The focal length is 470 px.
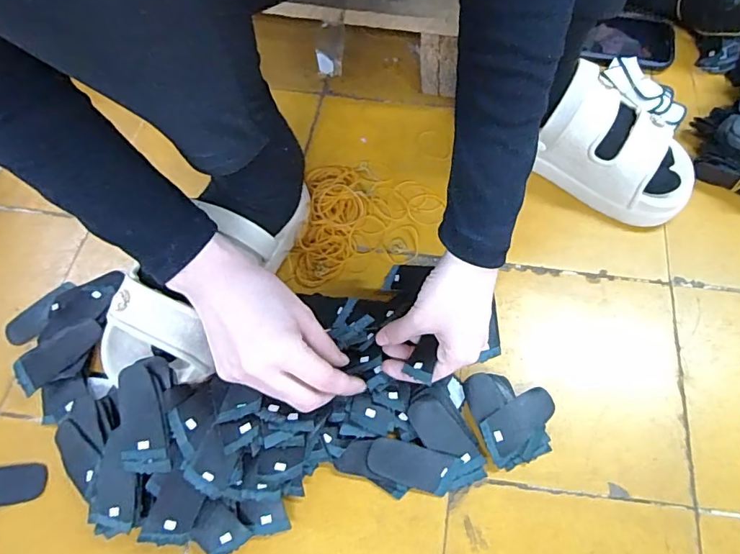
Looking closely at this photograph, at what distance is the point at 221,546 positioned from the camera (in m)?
0.379

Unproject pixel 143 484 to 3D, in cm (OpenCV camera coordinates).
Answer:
(-16.6, 15.6, 38.3)

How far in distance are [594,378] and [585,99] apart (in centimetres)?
26.1

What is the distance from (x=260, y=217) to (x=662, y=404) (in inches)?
15.25

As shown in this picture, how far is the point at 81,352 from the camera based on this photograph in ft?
1.521

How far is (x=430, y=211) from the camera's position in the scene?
498 millimetres

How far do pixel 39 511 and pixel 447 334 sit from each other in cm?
36.3

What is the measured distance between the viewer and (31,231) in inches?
21.04

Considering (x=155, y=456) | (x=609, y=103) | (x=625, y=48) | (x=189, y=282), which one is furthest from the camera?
(x=625, y=48)

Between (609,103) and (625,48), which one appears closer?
(609,103)

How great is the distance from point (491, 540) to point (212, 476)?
0.221 meters

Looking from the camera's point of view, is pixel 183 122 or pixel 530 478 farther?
pixel 530 478

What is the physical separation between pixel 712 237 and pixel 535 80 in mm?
316

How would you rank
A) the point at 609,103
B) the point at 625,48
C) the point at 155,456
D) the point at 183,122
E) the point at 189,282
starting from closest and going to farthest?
1. the point at 183,122
2. the point at 189,282
3. the point at 155,456
4. the point at 609,103
5. the point at 625,48

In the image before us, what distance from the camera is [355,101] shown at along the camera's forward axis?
0.570 metres

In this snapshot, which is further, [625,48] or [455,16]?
[625,48]

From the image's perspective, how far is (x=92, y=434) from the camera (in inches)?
16.45

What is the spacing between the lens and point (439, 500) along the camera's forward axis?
1.257ft

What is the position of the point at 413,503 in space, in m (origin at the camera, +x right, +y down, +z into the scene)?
(0.038, 0.184, 0.384)

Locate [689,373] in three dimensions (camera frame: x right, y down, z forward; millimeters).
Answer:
(291, 88, 396)

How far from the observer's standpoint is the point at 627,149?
1.379 ft

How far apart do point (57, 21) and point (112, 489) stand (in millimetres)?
325

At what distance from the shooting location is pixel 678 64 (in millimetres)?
535
